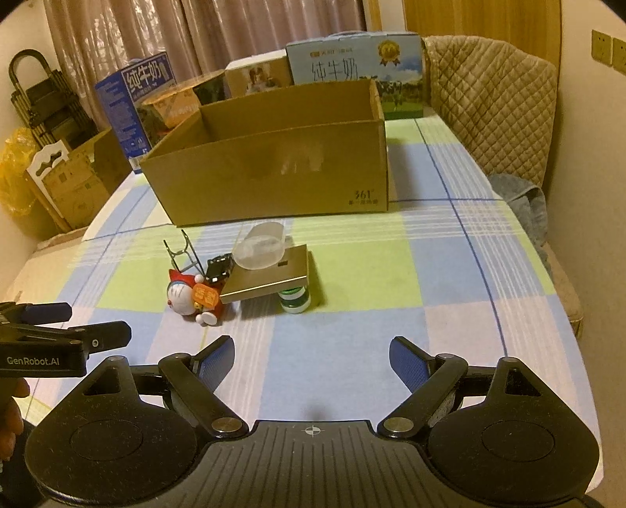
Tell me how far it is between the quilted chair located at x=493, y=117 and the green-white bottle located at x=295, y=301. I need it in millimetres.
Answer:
718 millimetres
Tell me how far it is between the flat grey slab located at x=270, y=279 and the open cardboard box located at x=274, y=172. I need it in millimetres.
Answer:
143 millimetres
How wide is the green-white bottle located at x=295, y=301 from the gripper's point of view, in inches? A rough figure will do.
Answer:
1 inch
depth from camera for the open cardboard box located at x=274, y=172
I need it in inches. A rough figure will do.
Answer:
13 inches
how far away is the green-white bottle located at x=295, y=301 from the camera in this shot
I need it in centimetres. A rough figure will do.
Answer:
28 centimetres
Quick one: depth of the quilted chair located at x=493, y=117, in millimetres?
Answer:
581 millimetres
